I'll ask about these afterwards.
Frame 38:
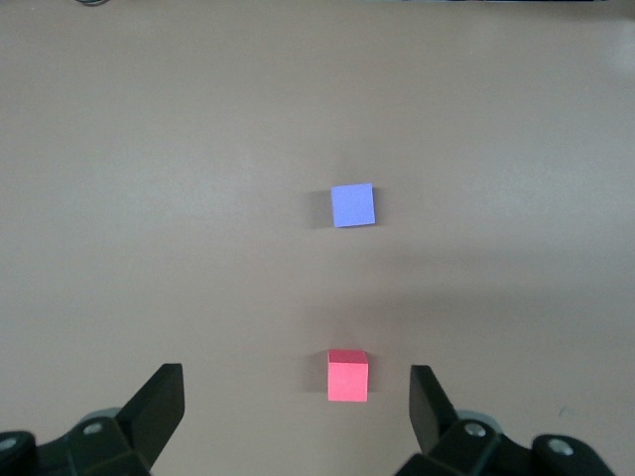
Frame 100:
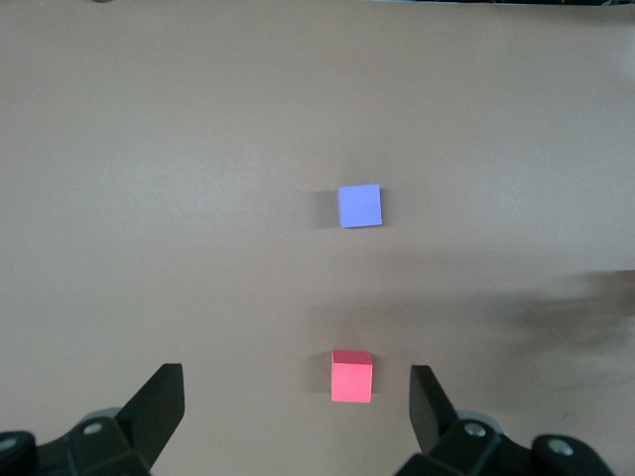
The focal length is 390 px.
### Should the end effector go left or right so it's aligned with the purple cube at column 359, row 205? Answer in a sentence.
Pretty sure it's right.

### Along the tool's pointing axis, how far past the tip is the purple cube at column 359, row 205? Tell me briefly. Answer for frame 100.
Around 42.2 cm to go.

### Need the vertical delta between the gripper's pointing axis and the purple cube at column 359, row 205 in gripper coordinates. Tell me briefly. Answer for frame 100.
8.0 cm up in the wrist view.

